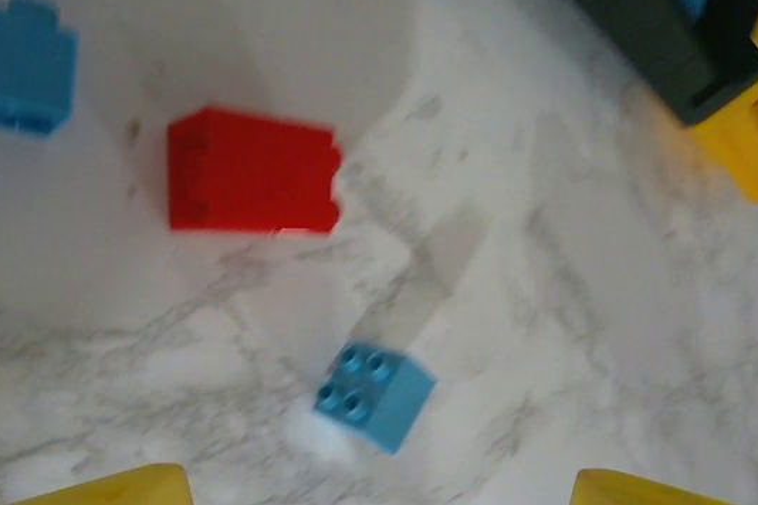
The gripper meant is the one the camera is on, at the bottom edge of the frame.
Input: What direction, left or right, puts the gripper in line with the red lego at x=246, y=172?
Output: Left.
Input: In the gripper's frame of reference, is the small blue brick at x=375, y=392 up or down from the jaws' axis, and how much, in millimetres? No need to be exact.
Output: 41 mm down.
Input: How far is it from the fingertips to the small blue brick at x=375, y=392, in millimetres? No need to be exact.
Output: 95 mm.
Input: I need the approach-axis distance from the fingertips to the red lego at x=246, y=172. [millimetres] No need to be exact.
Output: 78 mm.
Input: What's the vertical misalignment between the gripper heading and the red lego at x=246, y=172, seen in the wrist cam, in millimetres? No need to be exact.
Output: 35 mm up.
